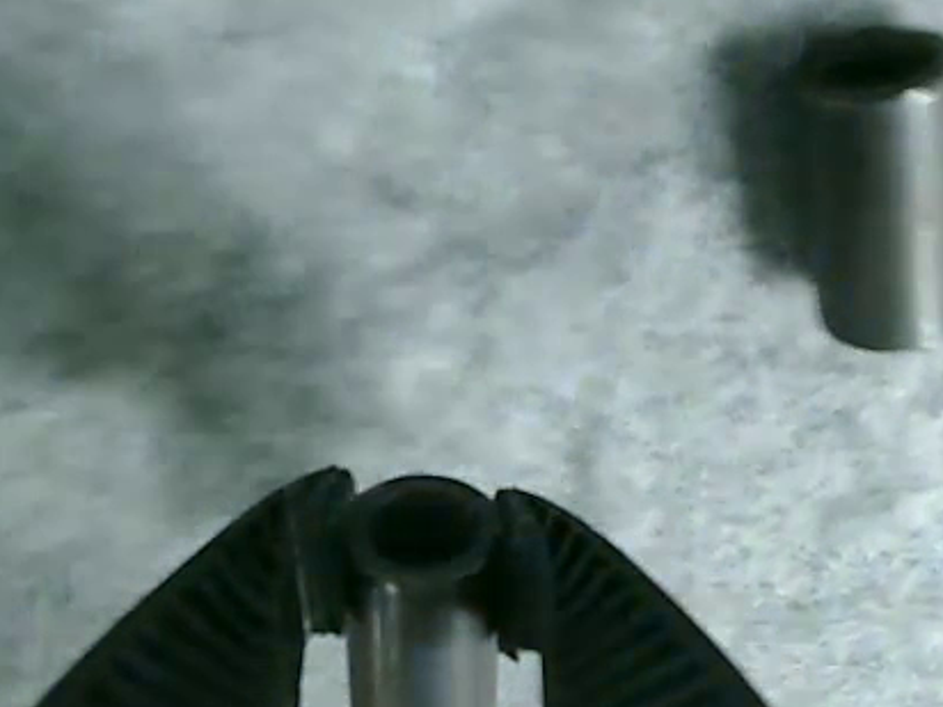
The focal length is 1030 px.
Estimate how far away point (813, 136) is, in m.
0.115
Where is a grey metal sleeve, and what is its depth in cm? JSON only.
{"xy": [880, 88], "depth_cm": 11.0}
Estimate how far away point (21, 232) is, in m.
0.123
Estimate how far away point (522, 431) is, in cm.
14.7
